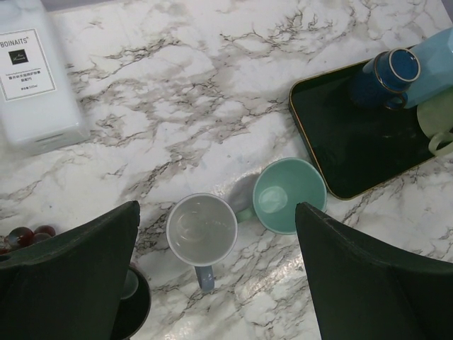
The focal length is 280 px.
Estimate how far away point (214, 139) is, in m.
0.37
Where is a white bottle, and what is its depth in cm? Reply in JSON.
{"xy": [35, 78], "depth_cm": 28.9}
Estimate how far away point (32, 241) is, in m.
0.27
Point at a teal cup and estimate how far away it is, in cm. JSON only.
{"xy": [289, 195], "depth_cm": 37.4}
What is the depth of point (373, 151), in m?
0.43
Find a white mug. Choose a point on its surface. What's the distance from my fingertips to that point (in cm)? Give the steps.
Where the fingertips would meet: at (216, 208), depth ≈ 14.9 cm
White mug: at (202, 228), depth ≈ 32.9 cm
Ahead = object depth − fingertip depth = 32.9 − 14.9 = 18.0 cm
Right of the fingertips ≈ -2.5 cm
Down from the fingertips ≈ 4.7 cm
Straight-line distance = √(ahead² + right² + down²) = √(18.0² + (-2.5)² + 4.7²) = 18.8 cm
